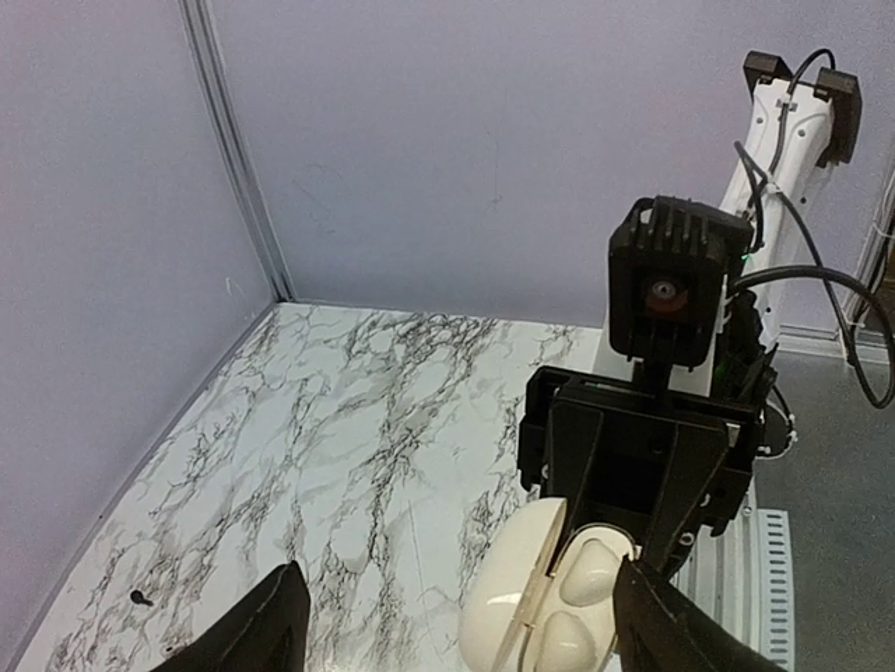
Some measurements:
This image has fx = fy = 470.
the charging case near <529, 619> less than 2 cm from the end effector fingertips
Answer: No.
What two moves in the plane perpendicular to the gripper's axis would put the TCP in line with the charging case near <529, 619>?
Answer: Right: 1.8 cm, down: 2.4 cm.
